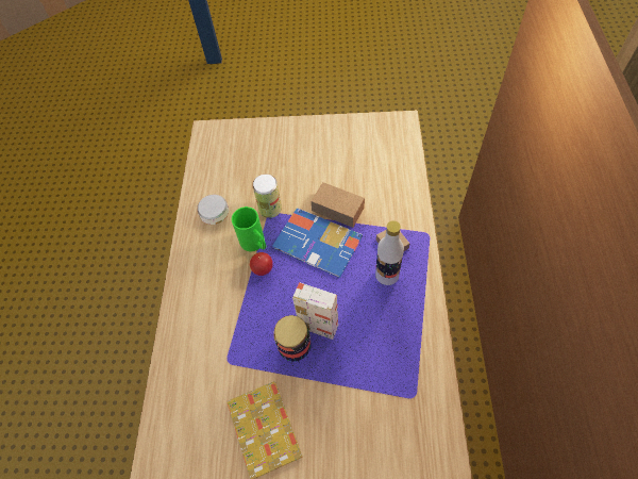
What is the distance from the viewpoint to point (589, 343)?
41.75 inches

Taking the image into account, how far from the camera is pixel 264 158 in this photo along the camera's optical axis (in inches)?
60.60

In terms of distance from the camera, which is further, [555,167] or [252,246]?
[252,246]

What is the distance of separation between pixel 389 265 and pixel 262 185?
0.391 meters

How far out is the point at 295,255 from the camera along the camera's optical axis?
1348 millimetres

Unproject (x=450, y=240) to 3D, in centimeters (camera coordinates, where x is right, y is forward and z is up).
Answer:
(53.1, 210.7, -0.1)

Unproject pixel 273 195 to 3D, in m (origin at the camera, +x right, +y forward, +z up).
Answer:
(-0.119, 1.342, 0.117)

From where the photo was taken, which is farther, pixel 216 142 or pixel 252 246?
pixel 216 142

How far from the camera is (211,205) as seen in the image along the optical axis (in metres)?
1.417

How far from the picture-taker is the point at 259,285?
132.2 cm

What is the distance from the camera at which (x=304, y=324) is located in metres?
1.159

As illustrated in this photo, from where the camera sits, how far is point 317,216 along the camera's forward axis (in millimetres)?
1406

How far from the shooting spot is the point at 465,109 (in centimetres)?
246.4

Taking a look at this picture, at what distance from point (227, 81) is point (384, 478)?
7.038 feet

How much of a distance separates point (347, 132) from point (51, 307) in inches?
54.90

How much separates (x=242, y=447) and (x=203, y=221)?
1.980 ft

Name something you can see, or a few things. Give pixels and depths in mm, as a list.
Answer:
- jar (292, 337): 1144 mm
- can (267, 196): 1332 mm
- book (318, 242): 1365 mm

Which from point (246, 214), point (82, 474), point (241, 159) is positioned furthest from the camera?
point (82, 474)
